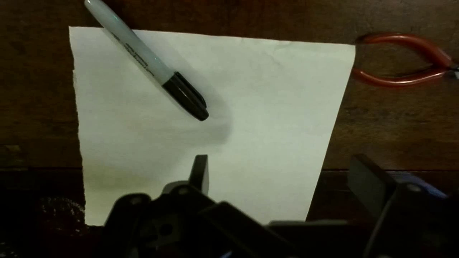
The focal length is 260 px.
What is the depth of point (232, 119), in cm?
27.2
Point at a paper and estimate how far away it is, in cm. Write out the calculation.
Location: (261, 118)
Edges: (78, 125), (329, 139)
Span in pixels = sqrt((329 - 78)^2 + (139 - 125)^2) = 251 px
Physical span: about 26.6 cm
Distance = focal length * physical span / span in pixels = 260 * 26.6 / 251 = 27.6 cm
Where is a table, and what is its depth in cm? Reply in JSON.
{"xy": [394, 125], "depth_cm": 27.1}
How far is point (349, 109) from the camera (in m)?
0.262
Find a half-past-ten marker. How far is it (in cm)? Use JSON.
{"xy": [143, 53], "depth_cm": 22.7}
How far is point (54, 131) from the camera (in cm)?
28.2
